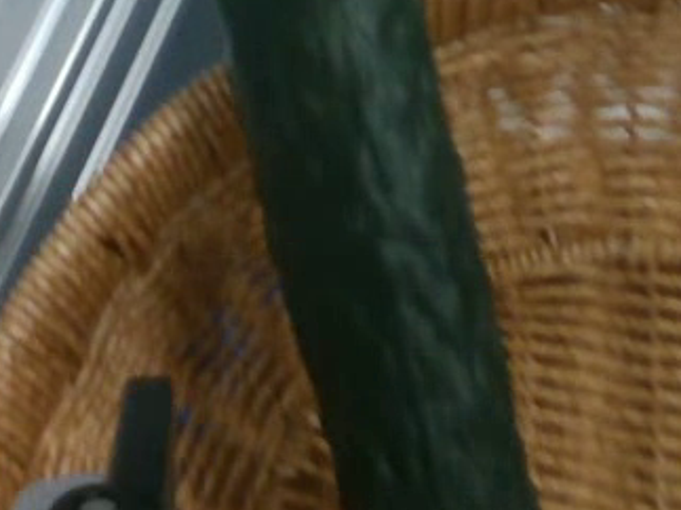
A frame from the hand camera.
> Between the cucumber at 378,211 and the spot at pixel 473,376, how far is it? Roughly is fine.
3cm
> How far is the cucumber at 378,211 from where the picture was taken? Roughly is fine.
21cm
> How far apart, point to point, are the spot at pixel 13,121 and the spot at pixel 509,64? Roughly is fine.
17cm
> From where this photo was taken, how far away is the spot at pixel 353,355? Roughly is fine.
22cm
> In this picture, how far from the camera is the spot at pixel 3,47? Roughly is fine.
40cm
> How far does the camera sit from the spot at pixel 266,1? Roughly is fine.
21cm
